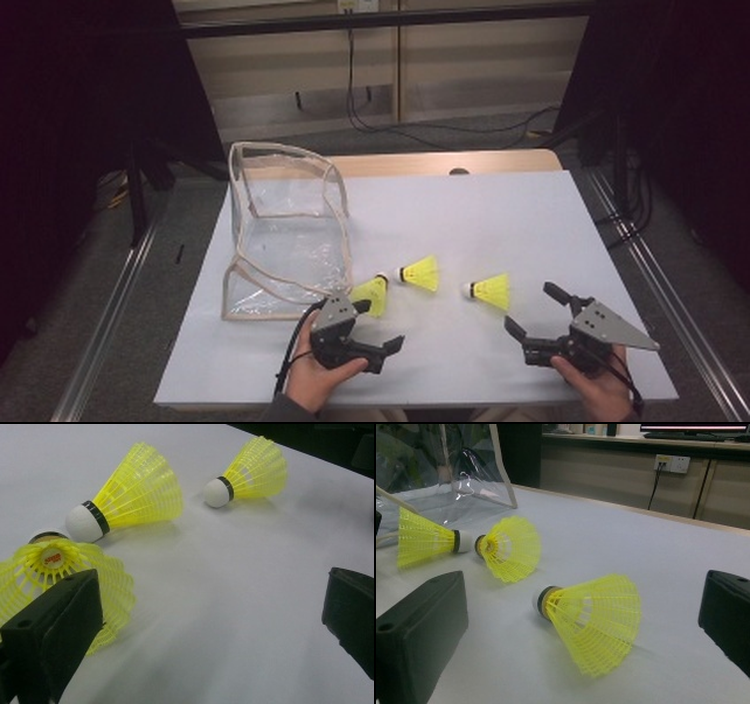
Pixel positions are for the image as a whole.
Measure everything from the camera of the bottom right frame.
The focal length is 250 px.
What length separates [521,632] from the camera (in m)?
0.193

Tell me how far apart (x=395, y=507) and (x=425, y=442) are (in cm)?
15.3

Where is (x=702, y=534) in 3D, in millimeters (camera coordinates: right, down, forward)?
(206, -44, 375)

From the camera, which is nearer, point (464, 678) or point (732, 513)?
point (464, 678)

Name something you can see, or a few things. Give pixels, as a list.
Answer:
- clear plastic bag (429, 464)

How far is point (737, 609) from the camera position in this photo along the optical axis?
73mm

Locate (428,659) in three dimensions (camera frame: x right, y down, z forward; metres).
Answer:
(-0.033, 0.023, 0.061)

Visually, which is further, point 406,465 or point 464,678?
point 406,465

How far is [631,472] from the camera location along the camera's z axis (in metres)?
1.532

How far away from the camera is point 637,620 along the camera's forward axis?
184 mm

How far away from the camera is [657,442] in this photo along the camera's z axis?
137.9 centimetres

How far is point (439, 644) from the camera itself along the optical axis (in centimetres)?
6.7

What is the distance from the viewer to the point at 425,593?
68mm

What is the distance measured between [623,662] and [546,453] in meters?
1.885

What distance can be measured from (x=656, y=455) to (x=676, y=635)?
145.5 cm

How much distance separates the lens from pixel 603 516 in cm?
43.3

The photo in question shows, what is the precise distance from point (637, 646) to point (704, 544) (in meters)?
0.225

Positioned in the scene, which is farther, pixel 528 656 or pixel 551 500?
pixel 551 500
